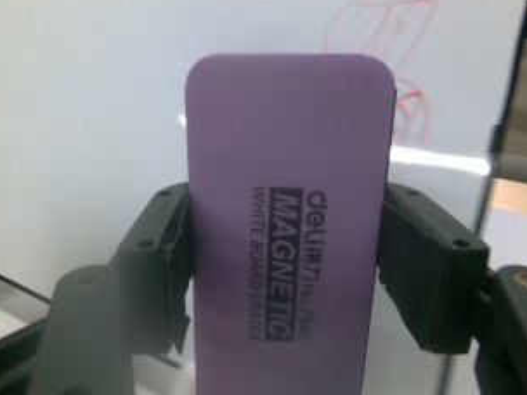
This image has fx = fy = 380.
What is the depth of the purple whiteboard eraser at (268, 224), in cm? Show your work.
Real span: about 4.2 cm
Opposite edges: (195, 224), (378, 224)
Span in the image = 378 - 195 = 183 px
Distance = focal length * real span / span in the image = 380 * 4.2 / 183 = 8.7 cm
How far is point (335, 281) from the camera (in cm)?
8.8
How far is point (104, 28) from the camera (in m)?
0.240
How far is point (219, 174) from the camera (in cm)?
8.6
